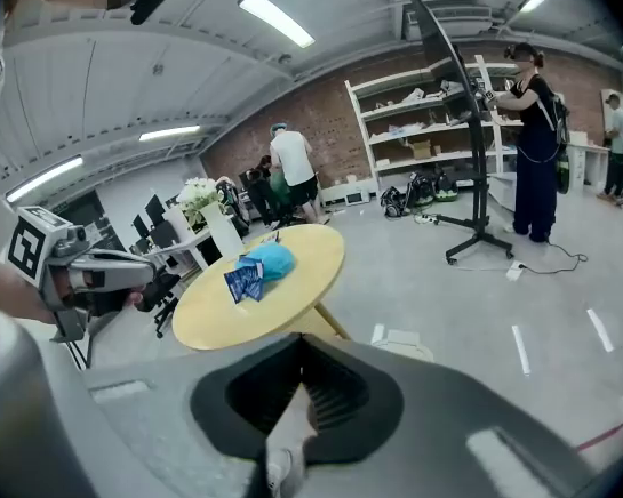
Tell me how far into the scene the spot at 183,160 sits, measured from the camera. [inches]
156.2 in
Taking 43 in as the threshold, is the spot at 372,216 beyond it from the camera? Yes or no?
yes
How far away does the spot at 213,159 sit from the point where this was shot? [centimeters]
422.6 cm
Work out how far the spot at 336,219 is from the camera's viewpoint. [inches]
109.5 in
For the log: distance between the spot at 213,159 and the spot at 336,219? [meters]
4.129 m
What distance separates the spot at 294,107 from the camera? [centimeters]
287.0 cm
